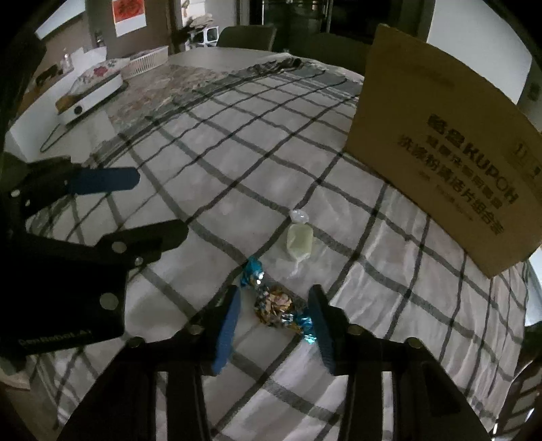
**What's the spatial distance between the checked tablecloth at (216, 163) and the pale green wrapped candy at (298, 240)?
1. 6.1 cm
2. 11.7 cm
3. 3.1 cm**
2.

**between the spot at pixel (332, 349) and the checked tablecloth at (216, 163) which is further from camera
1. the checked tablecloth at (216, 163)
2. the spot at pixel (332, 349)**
1.

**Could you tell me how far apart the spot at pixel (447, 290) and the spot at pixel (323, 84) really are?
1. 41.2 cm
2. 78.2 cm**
1.

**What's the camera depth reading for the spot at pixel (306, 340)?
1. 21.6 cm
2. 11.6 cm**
2.

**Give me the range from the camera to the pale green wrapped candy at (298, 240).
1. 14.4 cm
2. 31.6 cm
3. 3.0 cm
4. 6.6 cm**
1.

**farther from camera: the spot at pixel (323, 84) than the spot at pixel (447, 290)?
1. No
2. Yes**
2.

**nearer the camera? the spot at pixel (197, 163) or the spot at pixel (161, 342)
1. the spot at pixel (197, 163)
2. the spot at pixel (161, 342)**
2.

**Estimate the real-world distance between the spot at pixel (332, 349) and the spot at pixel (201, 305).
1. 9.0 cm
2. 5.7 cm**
1.

